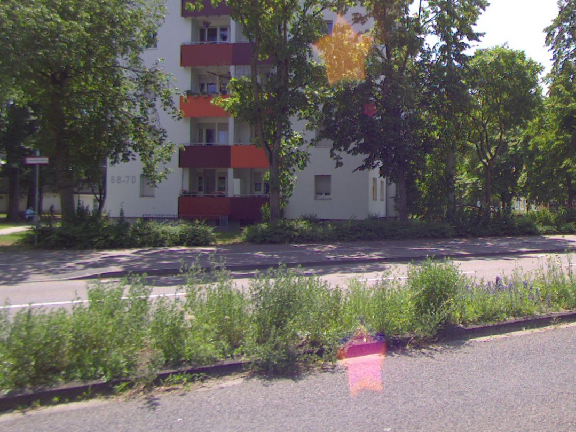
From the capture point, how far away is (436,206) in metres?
22.4

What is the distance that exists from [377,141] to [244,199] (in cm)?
1054

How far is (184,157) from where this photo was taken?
2978 cm

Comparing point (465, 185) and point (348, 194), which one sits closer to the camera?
point (348, 194)

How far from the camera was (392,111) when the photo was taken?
833 inches

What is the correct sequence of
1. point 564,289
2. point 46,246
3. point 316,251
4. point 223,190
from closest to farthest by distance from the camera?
point 564,289 → point 316,251 → point 46,246 → point 223,190

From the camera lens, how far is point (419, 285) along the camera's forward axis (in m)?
5.26

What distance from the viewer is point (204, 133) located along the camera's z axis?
30854mm

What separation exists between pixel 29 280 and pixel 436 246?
11.1m

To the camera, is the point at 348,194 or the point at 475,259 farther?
the point at 348,194

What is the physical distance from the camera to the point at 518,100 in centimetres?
1989

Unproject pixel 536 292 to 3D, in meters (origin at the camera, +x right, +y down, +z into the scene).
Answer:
(3.31, 0.99, 6.63)

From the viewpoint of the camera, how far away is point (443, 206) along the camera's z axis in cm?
2247

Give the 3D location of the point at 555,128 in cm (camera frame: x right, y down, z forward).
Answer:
(1455, -455, 2658)

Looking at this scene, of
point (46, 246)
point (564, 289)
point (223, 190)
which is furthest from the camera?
point (223, 190)

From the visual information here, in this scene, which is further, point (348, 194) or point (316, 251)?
point (348, 194)

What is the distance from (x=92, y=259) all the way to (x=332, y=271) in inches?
228

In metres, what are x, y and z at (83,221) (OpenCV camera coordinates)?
(-6.10, 0.14, 17.25)

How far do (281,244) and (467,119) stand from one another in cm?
1519

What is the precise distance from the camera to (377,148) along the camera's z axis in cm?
2081

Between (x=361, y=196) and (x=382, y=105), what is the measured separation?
673cm

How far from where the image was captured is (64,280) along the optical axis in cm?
1117

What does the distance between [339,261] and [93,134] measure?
34.8 ft
